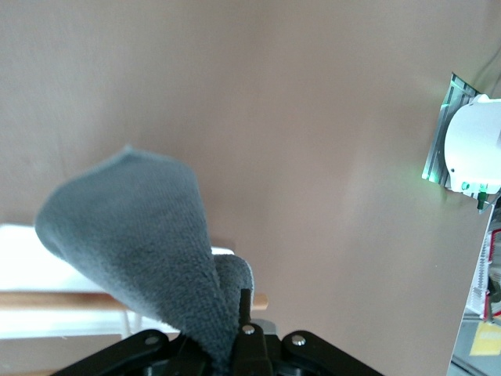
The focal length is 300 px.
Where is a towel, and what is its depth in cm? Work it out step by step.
Location: (126, 222)
Edge pixels: (124, 303), (200, 198)
Span in the image = √((200 - 124)² + (303 - 198)²) = 130 px
Actual span ≈ 6.9 cm
Depth = focal length · actual span / span in the image = 300 · 6.9 / 130 = 15.9 cm
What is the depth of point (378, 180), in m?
0.48
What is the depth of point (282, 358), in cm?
10.8
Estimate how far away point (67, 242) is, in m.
0.16
